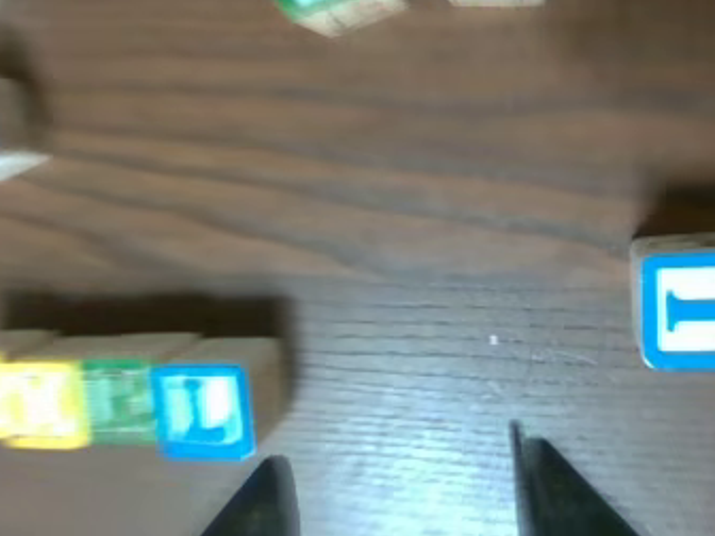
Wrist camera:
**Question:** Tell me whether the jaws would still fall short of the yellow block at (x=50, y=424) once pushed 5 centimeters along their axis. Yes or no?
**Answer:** Yes

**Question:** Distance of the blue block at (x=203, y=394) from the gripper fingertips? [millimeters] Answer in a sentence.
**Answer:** The separation between the fingertips and the blue block at (x=203, y=394) measures 130 millimeters.

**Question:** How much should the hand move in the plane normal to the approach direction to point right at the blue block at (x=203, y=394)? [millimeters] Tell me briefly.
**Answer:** You'd move 57 millimeters to the left and 56 millimeters down.

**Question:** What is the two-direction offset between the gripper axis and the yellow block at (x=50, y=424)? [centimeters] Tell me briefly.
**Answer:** Shift 11.3 centimeters to the left and 7.6 centimeters down.

